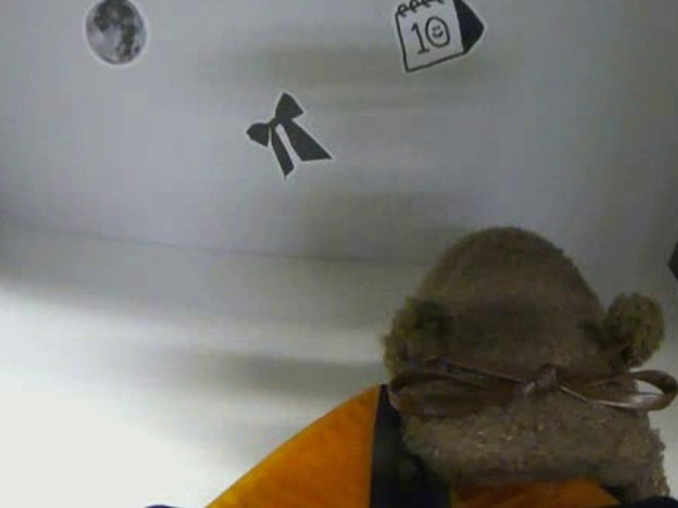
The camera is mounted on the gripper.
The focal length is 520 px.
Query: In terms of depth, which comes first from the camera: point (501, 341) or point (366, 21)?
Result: point (501, 341)
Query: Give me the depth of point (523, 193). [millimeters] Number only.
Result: 274
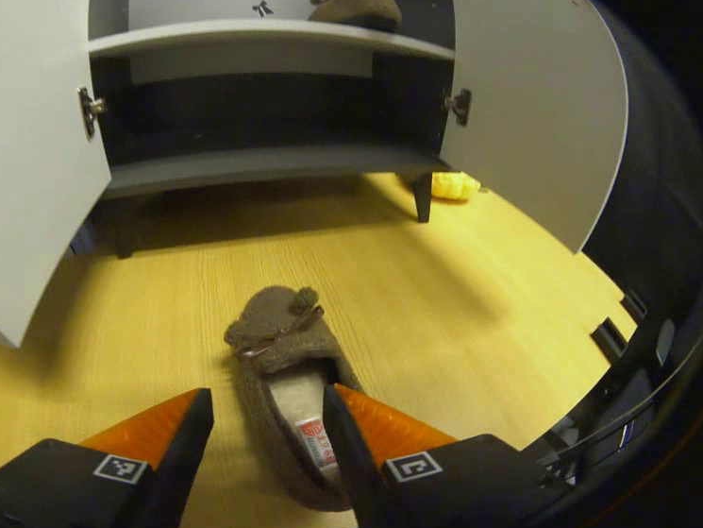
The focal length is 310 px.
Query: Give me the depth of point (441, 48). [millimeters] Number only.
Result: 294
